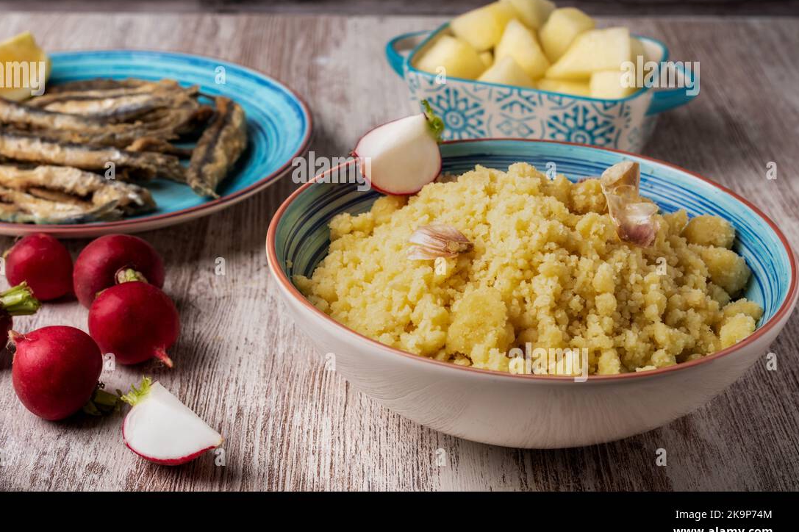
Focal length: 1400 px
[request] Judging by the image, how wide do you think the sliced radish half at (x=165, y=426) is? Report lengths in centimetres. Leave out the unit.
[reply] 2.4
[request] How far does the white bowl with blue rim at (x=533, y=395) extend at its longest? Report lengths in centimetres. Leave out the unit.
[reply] 17.0
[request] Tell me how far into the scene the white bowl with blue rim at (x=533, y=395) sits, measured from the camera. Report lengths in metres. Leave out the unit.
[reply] 0.455
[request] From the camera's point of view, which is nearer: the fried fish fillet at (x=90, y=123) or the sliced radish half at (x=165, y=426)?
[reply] sliced radish half
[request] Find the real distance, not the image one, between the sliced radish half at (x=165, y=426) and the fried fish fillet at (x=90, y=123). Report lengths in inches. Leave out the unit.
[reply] 9.9
